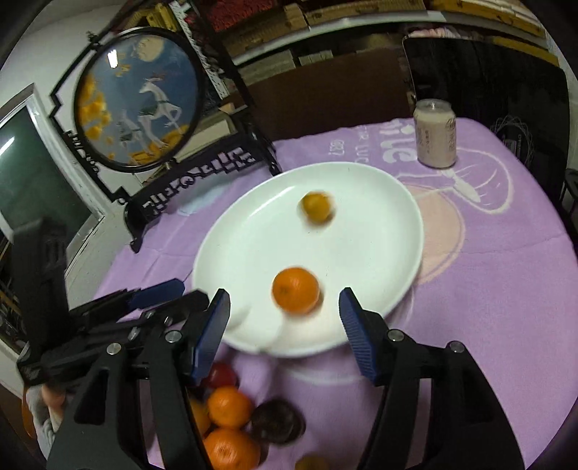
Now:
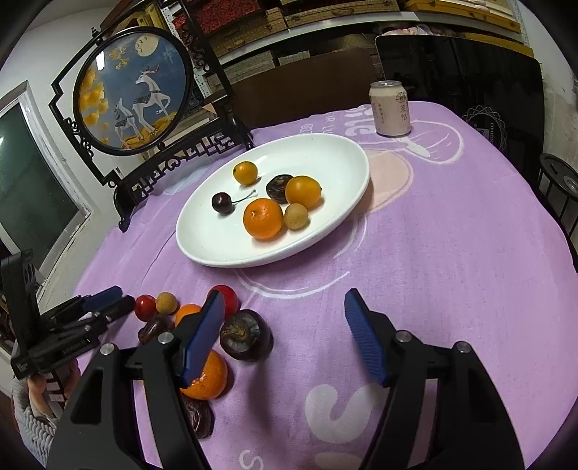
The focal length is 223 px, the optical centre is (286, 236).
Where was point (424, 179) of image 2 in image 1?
[476, 238]
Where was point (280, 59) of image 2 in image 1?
[301, 59]
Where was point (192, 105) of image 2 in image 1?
[208, 105]
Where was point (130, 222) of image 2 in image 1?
[142, 242]
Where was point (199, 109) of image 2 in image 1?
[215, 110]
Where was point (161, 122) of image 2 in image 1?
[172, 136]
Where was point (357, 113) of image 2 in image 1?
[394, 131]
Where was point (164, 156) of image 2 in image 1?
[177, 173]
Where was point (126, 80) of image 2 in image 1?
[129, 89]
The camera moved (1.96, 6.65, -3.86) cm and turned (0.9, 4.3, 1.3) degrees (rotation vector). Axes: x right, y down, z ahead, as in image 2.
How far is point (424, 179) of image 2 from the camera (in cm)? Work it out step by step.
Match in image 1: (476, 238)
Lens distortion: too large to triangulate
Estimated depth ≈ 21.8 cm
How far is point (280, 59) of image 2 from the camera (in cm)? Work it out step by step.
Match in image 1: (301, 59)
Lens distortion: too large to triangulate
Estimated depth ≈ 84.5 cm
